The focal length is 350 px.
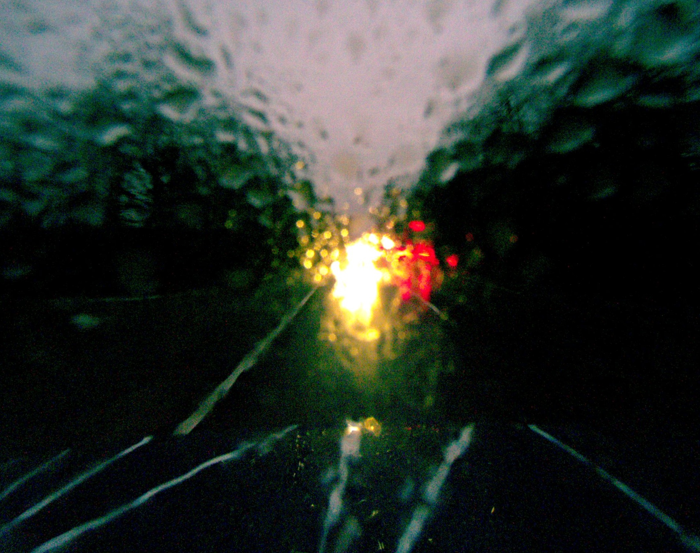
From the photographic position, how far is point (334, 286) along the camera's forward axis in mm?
14781

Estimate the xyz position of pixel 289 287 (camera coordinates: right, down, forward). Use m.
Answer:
(-2.69, 0.47, 15.77)

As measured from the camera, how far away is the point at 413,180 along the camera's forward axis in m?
78.0

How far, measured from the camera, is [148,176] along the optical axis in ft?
65.8

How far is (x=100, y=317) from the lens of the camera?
1124cm

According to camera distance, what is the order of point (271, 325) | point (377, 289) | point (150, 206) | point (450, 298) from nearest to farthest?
point (271, 325)
point (450, 298)
point (377, 289)
point (150, 206)

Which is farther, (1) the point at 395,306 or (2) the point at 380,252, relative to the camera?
(2) the point at 380,252

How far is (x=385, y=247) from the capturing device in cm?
4928

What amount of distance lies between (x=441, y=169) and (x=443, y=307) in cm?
4326

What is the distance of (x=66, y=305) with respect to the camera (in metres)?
16.4

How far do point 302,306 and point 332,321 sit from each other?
2394 millimetres

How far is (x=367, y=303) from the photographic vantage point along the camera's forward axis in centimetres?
993

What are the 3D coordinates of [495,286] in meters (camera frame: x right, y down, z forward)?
(5.70, 0.38, 13.47)

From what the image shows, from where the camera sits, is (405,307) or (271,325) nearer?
(271,325)

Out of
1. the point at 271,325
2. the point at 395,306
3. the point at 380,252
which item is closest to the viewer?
the point at 271,325

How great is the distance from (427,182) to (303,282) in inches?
1594

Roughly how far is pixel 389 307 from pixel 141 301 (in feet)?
39.2

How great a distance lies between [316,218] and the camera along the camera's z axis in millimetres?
76059

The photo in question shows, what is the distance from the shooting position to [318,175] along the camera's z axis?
54.4m

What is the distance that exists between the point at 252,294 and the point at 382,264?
1438 inches

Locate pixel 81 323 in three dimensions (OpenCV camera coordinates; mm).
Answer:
(-7722, 1337, 10240)

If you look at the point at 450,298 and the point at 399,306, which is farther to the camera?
the point at 450,298

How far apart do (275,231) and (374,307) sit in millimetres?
36748
